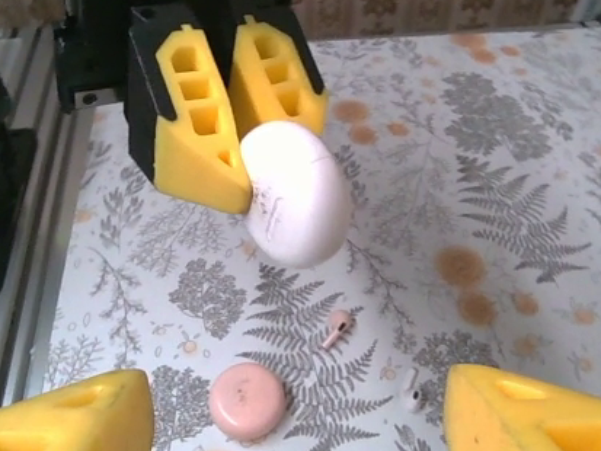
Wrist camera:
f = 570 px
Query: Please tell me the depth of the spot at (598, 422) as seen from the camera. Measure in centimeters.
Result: about 7.4 centimetres
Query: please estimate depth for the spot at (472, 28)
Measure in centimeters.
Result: about 81.1 centimetres
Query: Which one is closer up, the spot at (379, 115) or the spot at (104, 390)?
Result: the spot at (104, 390)
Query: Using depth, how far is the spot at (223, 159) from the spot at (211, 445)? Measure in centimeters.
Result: about 24.9 centimetres
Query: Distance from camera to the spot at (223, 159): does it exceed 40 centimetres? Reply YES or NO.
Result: NO
